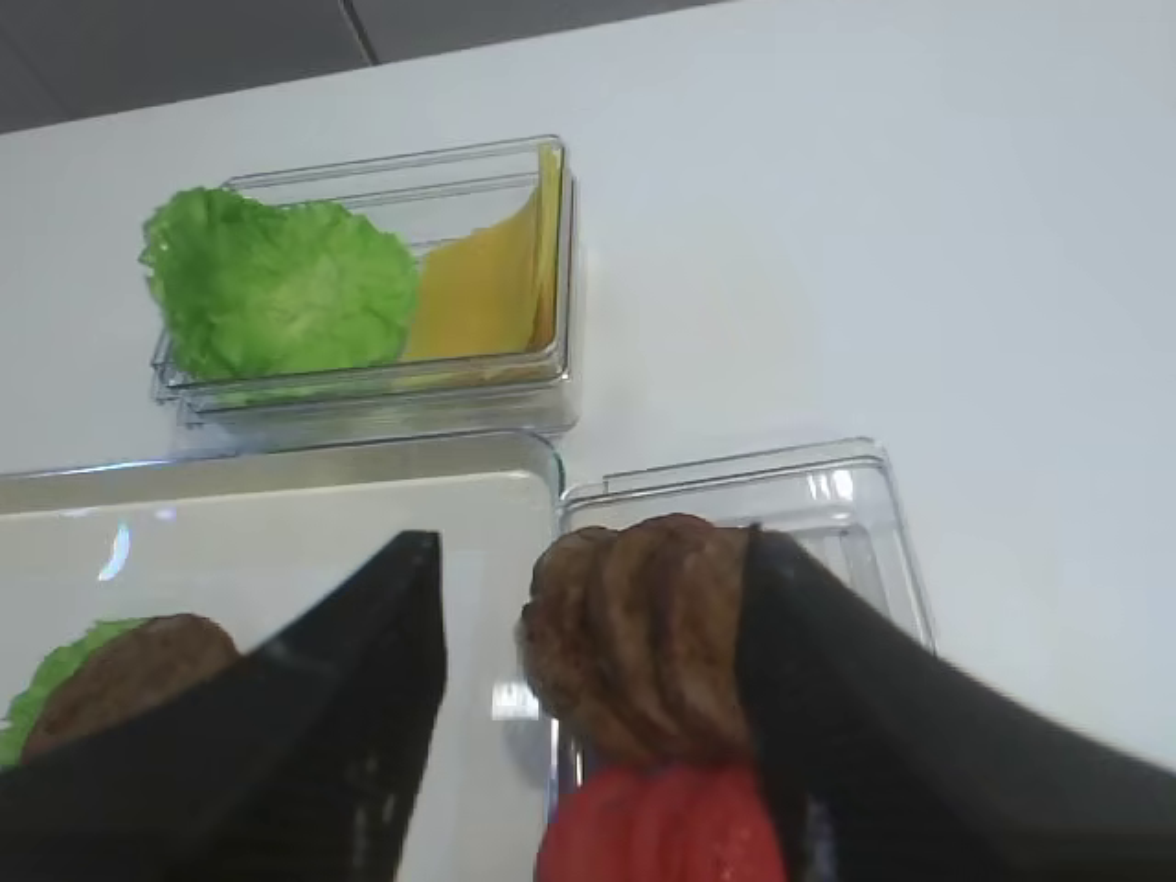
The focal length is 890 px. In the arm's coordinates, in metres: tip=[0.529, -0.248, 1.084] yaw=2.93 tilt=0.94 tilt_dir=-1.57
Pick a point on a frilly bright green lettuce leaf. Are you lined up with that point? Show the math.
Frilly bright green lettuce leaf: at (63, 662)
Going straight down, the gripper lands at: (774, 841)
Error right in the picture: about -0.301 m
Error up in the picture: about 0.073 m
Picture right, in the arm's axes = (cos(yaw), sin(yaw)) = (cos(2.93), sin(2.93)) = (-0.978, 0.210)
Picture up, in the arm's axes = (-sin(yaw), cos(yaw)) = (-0.210, -0.978)
Move = error right * picture right + error up * picture up = -0.301 * (-0.978, 0.210) + 0.073 * (-0.210, -0.978) = (0.279, -0.135) m
Goal = tip + move = (0.529, -0.248) + (0.279, -0.135) = (0.808, -0.383) m
Distance to move = sqrt(0.279^2 + (-0.135)^2) = 0.310 m
Lined up (within 0.02 m)? 0.310 >= 0.02, so no
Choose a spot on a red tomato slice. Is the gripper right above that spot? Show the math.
Red tomato slice: at (585, 840)
Going straight down, the gripper lands at: (774, 841)
Error right in the picture: about -0.055 m
Error up in the picture: about -0.005 m
Picture right, in the arm's axes = (cos(yaw), sin(yaw)) = (cos(2.93), sin(2.93)) = (-0.978, 0.210)
Picture up, in the arm's axes = (-sin(yaw), cos(yaw)) = (-0.210, -0.978)
Move = error right * picture right + error up * picture up = -0.055 * (-0.978, 0.210) + (-0.005) * (-0.210, -0.978) = (0.055, -0.007) m
Goal = tip + move = (0.529, -0.248) + (0.055, -0.007) = (0.584, -0.255) m
Distance to move = sqrt(0.055^2 + (-0.007)^2) = 0.055 m
Lined up (within 0.02 m)? 0.055 >= 0.02, so no
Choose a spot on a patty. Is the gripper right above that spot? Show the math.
Patty: at (169, 653)
Going straight down, the gripper lands at: (774, 841)
Error right in the picture: about -0.234 m
Error up in the picture: about 0.069 m
Picture right, in the arm's axes = (cos(yaw), sin(yaw)) = (cos(2.93), sin(2.93)) = (-0.978, 0.210)
Picture up, in the arm's axes = (-sin(yaw), cos(yaw)) = (-0.210, -0.978)
Move = error right * picture right + error up * picture up = -0.234 * (-0.978, 0.210) + 0.069 * (-0.210, -0.978) = (0.214, -0.117) m
Goal = tip + move = (0.529, -0.248) + (0.214, -0.117) = (0.743, -0.365) m
Distance to move = sqrt(0.214^2 + (-0.117)^2) = 0.244 m
Lined up (within 0.02 m)? 0.244 >= 0.02, so no
